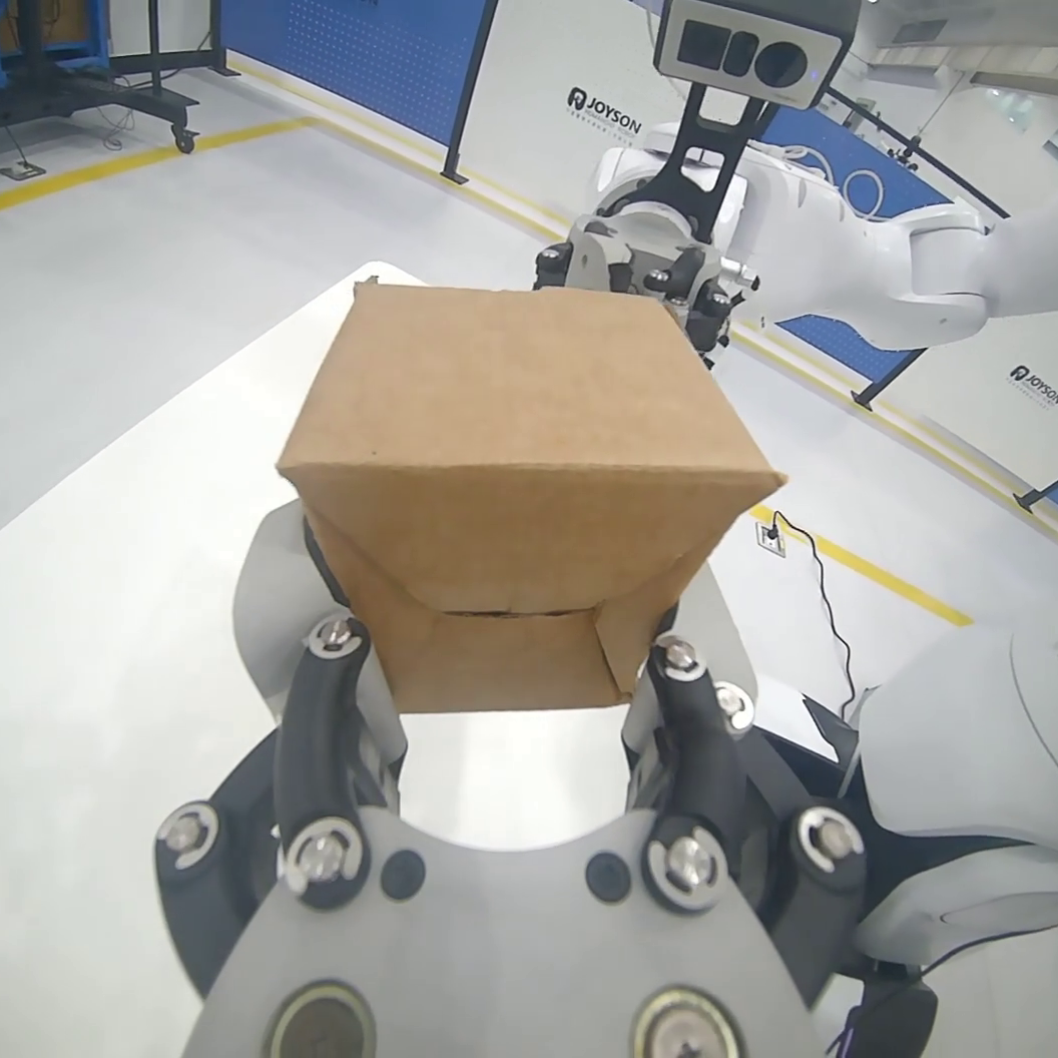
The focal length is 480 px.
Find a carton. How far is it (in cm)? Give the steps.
Pixel: (517, 440)
Opposite edges: (299, 494), (748, 509)
Span in pixels = sqrt((748 - 299)**2 + (509 - 494)**2) = 449 px
Physical span ~ 6.6 cm
Distance from the camera = focal length * physical span / span in pixels = 480 * 6.6 / 449 = 7.1 cm
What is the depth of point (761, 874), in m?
0.07
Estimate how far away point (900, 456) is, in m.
2.69
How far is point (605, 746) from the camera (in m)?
0.40
